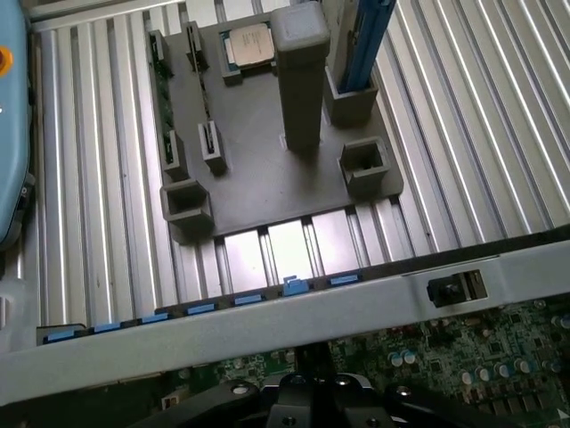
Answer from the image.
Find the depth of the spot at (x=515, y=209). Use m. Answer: 0.301 meters
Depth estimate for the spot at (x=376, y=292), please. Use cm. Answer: 12.2 centimeters
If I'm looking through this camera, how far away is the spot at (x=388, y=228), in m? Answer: 0.304 meters
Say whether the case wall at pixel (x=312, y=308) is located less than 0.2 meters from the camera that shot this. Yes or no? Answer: Yes
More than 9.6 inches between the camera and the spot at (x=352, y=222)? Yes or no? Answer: Yes
